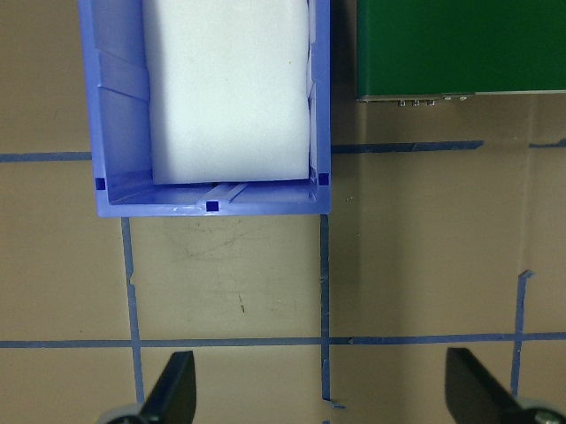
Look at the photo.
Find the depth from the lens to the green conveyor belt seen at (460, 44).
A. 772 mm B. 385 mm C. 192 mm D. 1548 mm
B
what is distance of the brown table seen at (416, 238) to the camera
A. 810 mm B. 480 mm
B
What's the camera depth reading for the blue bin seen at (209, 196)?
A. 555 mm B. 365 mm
B
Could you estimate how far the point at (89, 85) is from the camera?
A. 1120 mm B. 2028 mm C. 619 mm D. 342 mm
D
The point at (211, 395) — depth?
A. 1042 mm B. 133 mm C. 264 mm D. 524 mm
D
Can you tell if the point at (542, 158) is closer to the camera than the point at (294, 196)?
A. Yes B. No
B
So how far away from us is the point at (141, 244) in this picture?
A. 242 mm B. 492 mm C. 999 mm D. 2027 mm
B
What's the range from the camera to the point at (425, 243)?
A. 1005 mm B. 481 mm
B
